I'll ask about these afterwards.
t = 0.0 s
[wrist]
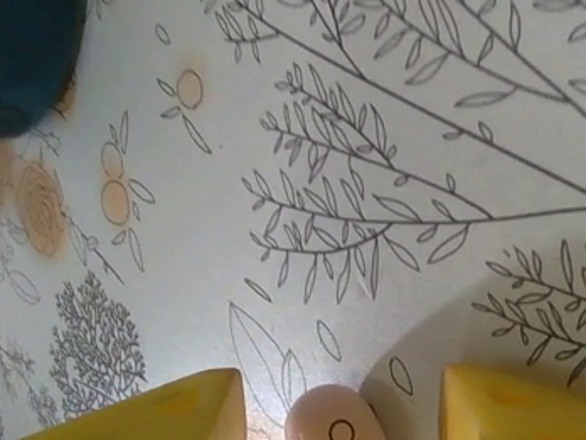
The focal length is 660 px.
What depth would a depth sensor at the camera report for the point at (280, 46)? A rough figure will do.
around 11 cm
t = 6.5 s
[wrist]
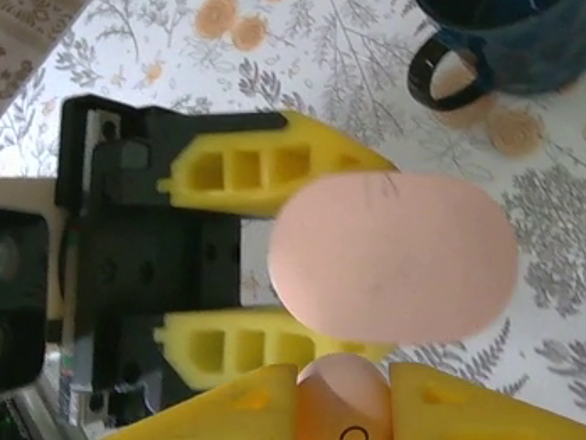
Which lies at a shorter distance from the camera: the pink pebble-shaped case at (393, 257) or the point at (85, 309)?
the pink pebble-shaped case at (393, 257)
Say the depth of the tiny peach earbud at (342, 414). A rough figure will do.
around 9 cm
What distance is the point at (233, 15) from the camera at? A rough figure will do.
around 49 cm
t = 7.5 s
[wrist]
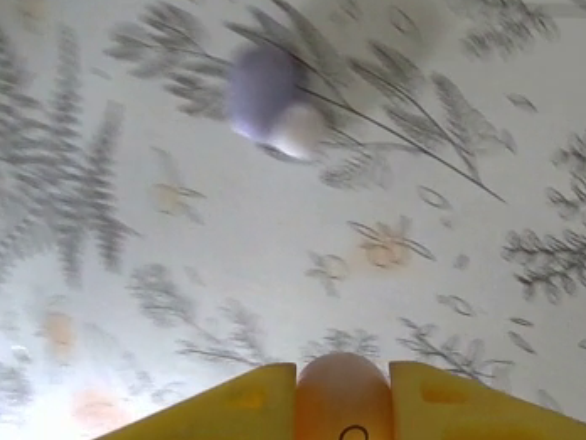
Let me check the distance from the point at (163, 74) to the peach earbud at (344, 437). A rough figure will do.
around 11 cm
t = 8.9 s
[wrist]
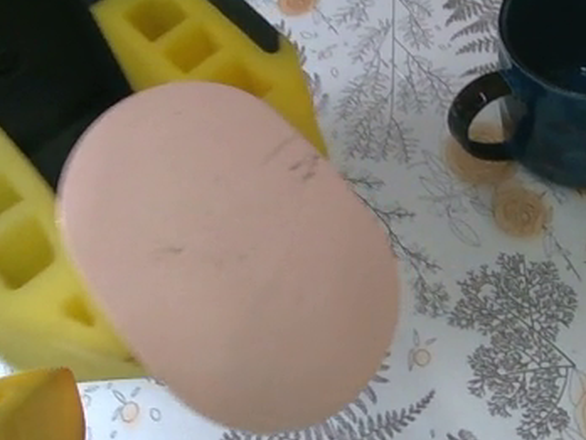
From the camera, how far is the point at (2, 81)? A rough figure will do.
around 15 cm
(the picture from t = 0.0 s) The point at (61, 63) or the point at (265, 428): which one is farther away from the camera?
the point at (61, 63)
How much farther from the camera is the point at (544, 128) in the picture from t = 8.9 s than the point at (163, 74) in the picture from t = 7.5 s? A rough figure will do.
12 cm
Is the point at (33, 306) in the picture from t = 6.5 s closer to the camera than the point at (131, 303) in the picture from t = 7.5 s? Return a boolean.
true
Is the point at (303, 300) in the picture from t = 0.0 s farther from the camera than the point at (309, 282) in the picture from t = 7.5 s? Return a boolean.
false
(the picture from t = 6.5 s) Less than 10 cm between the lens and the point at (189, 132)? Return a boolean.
false
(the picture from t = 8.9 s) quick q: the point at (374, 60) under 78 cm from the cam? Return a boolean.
true
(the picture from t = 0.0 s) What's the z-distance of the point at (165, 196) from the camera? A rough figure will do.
around 15 cm
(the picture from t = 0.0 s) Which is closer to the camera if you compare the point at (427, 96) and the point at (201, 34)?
the point at (427, 96)
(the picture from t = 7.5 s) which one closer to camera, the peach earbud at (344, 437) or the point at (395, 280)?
the peach earbud at (344, 437)
